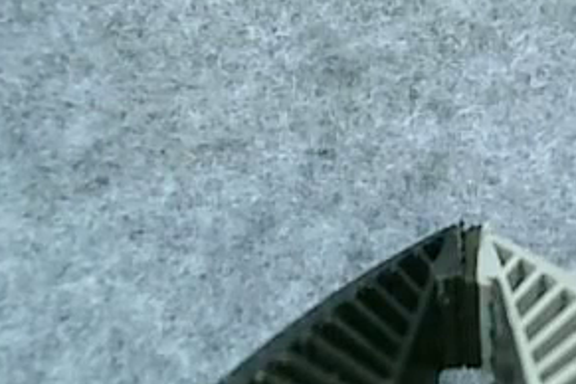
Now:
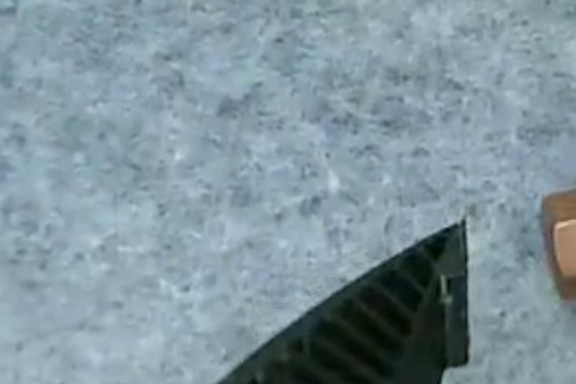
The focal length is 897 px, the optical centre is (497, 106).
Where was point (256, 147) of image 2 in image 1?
out of view
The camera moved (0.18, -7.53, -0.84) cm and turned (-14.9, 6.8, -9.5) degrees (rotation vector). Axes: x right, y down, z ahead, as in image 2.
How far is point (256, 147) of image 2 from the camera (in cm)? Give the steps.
Same point in image 1: out of view, so can't triangulate
Estimated depth ≈ 12.2 cm
